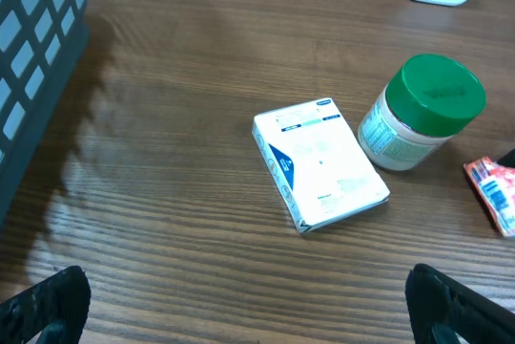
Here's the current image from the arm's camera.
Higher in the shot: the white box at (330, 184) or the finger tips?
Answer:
the white box at (330, 184)
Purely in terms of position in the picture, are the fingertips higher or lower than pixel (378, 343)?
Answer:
higher
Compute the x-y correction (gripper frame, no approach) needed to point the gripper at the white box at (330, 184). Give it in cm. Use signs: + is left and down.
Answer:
-6.6, 4.8
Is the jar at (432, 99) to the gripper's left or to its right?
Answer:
right
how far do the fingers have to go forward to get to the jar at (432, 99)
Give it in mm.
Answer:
156
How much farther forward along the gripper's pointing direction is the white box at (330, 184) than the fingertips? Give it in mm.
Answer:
152
